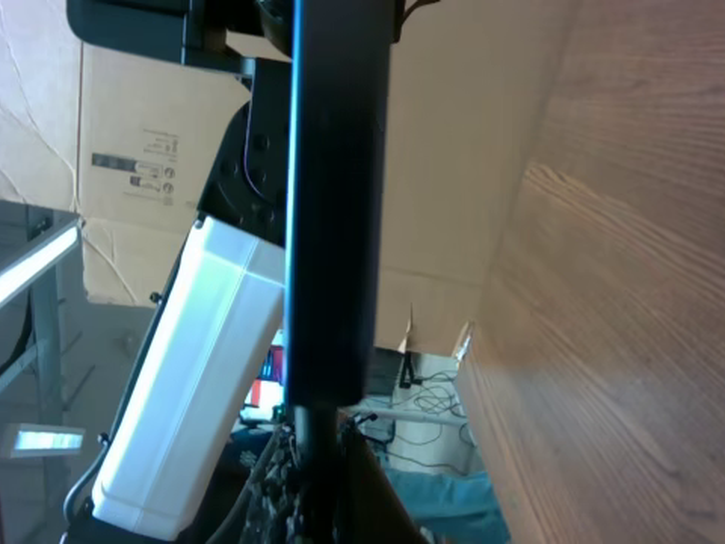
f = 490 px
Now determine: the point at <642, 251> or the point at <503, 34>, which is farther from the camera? The point at <503, 34>.
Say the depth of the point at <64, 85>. 0.698 m.
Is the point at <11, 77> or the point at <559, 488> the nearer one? The point at <559, 488>.
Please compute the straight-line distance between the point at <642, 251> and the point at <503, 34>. 0.393 m.
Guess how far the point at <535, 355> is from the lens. 0.646 m.
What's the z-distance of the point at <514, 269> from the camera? 0.749 m.
